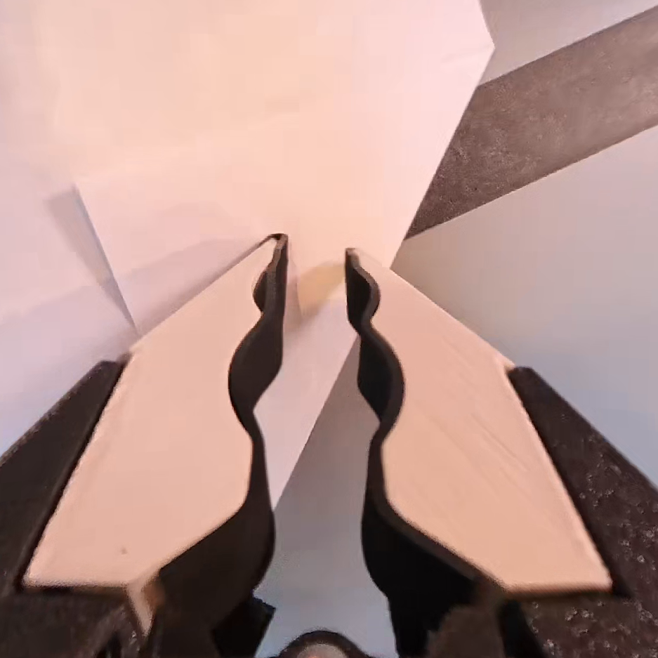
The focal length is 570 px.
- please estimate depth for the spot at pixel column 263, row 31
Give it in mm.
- 149 mm
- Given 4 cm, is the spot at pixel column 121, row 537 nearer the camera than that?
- no
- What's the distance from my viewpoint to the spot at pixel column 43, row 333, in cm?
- 14.2 cm
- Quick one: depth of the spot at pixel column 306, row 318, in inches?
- 6.2 in
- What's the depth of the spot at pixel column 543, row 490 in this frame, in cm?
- 7.5 cm
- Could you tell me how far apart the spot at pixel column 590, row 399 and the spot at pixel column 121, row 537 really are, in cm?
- 15.2 cm
